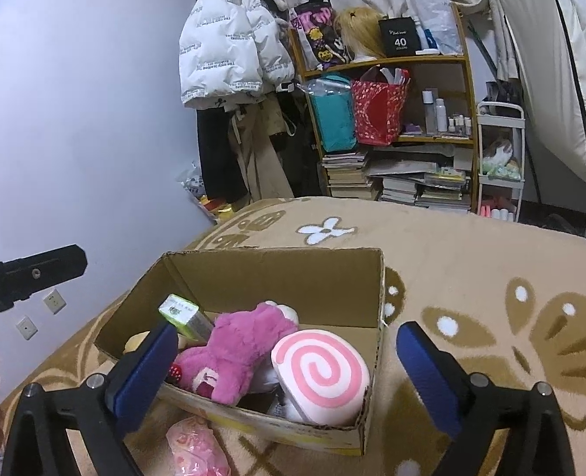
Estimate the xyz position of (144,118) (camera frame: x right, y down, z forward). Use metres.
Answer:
(-0.699, -0.576, 1.046)

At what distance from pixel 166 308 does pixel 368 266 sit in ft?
0.677

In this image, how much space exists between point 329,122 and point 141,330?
100.2cm

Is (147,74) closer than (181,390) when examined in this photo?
No

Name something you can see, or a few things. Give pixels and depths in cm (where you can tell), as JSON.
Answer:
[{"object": "crinkly pink plastic packet", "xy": [201, 472]}, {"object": "pink bear", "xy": [236, 350], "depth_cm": 17.9}, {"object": "box", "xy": [345, 281], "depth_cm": 23.7}]

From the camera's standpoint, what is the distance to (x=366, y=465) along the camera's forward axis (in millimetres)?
154

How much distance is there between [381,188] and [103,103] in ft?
4.382

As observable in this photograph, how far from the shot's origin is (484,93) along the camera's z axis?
83.0 cm

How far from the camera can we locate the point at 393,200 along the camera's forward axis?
3.658 feet

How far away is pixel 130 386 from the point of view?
63mm

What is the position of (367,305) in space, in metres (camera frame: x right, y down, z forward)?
(0.072, 0.065, 0.248)

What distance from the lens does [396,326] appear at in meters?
0.267

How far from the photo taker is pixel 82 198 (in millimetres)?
893

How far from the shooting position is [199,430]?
190mm

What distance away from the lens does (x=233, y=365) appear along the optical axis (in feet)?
0.580

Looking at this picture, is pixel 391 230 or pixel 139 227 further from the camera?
pixel 139 227

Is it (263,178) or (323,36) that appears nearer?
(323,36)

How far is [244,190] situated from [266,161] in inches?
6.82
